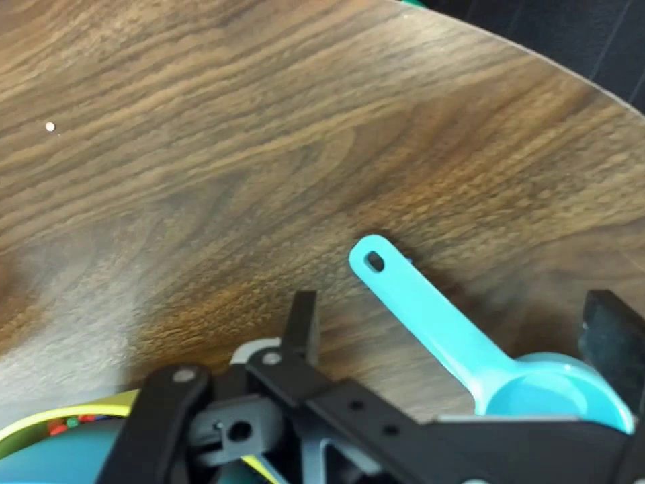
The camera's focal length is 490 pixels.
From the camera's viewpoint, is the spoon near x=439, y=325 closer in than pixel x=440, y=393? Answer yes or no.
yes
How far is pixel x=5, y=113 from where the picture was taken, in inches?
9.7
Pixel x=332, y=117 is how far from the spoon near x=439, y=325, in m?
0.102
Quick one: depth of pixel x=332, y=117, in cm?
21.6
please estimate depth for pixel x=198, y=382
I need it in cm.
10.6
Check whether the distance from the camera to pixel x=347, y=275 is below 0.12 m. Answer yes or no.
no
